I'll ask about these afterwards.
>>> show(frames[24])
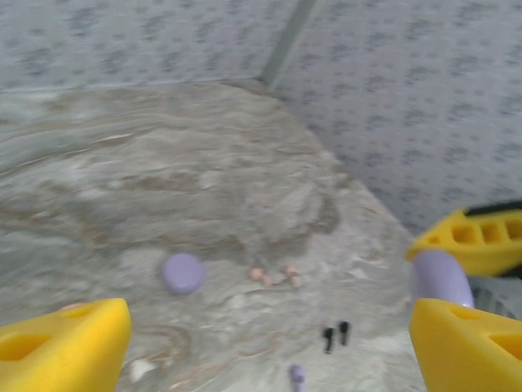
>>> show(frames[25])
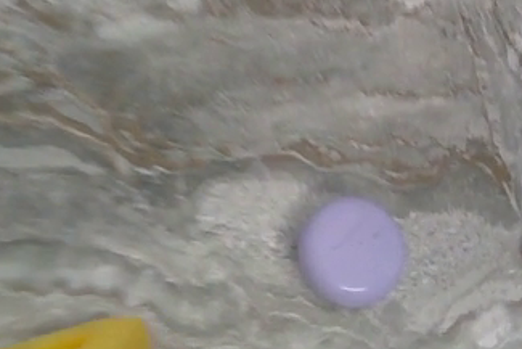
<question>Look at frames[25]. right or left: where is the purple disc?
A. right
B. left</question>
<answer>A. right</answer>
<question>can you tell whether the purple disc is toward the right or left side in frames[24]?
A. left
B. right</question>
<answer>A. left</answer>
